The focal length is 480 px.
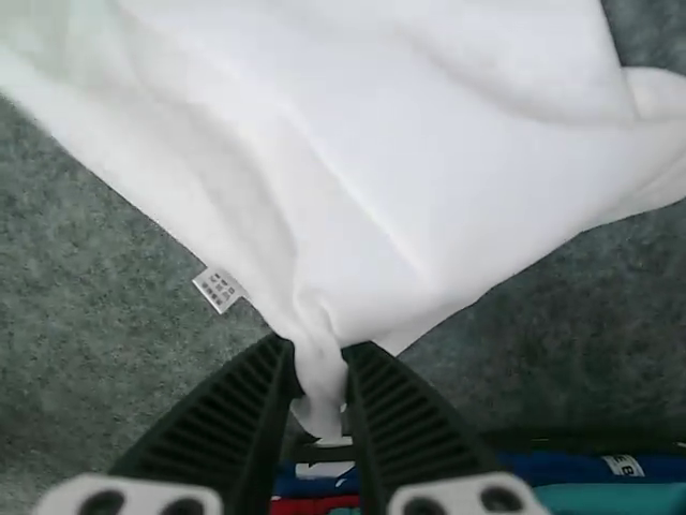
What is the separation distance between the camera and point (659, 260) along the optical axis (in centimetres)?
15.8

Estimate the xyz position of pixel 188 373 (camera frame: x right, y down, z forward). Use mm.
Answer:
(-65, 46, 191)

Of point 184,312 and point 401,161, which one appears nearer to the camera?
point 401,161

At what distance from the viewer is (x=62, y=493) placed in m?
0.069

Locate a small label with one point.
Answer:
[220, 288]

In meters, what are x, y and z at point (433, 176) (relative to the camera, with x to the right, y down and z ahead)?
(0.022, -0.022, 0.131)

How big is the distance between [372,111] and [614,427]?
0.511 ft

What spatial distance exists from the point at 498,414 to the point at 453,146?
114mm

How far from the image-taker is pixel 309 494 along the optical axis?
18.4 cm

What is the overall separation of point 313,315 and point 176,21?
3.27 inches

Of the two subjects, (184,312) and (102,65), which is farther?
(184,312)

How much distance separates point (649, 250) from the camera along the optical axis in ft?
0.514

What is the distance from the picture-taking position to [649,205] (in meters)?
0.147

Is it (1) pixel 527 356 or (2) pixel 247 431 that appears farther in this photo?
(1) pixel 527 356

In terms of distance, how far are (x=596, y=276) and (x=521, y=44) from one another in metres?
0.082

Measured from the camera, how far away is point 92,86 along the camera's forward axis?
0.430 feet

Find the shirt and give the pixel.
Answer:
[375,181]

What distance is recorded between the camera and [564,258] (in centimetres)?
16.0

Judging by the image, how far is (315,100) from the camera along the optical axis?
0.128m
